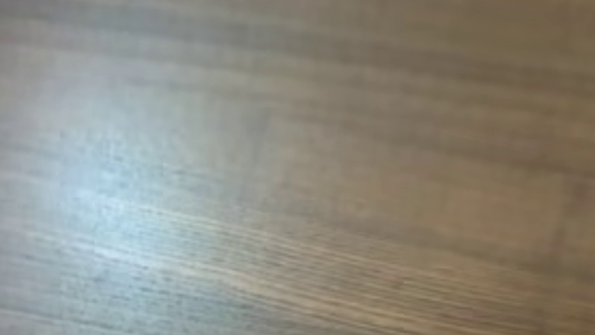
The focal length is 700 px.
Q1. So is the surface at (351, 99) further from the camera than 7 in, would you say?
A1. Yes.

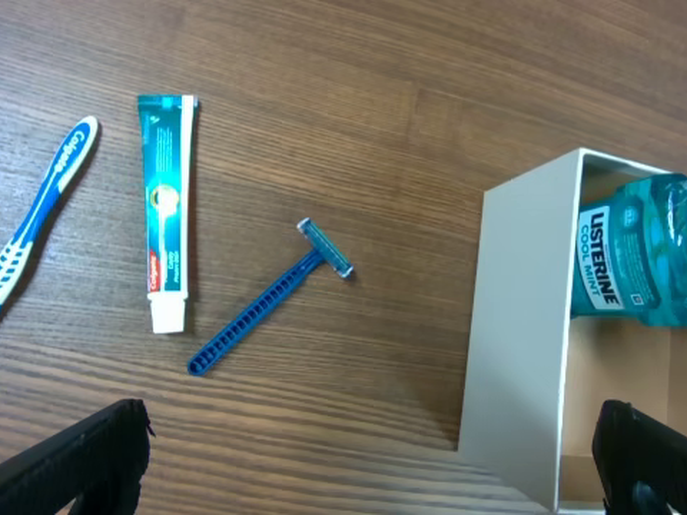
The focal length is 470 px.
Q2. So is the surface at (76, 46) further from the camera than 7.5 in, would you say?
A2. Yes.

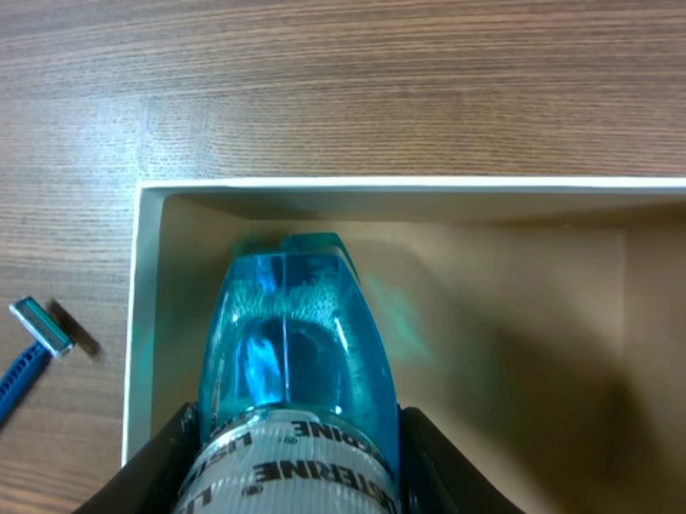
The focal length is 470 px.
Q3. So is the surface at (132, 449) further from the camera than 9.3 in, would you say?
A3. No.

